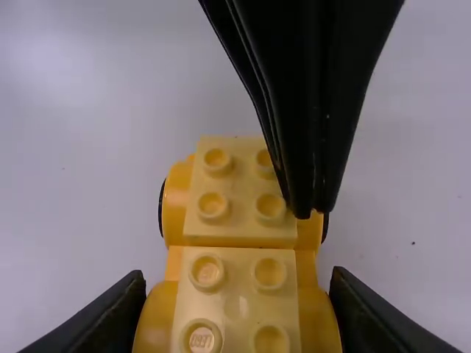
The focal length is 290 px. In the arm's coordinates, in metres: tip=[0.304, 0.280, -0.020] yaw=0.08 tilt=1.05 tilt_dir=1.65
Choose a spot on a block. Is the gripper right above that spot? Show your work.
Block: pixel (236, 307)
Where the gripper would land: (238, 285)
Error right in the picture ≈ -0.001 m
Error up in the picture ≈ -0.011 m
Picture right, in the arm's axes = (cos(yaw), sin(yaw)) = (cos(0.08), sin(0.08)) = (0.997, 0.080)
Picture up, in the arm's axes = (-sin(yaw), cos(yaw)) = (-0.080, 0.997)
Move = error right × picture right + error up × picture up = -0.001 × (0.997, 0.080) + (-0.011) × (-0.080, 0.997) = (0.000, -0.011) m
Goal = tip + move = (0.304, 0.280) + (0.000, -0.011) = (0.304, 0.269) m
Distance to move = √(0.000² + (-0.011)²) = 0.011 m
Lined up (within 0.02 m)? 0.011 < 0.02, so yes
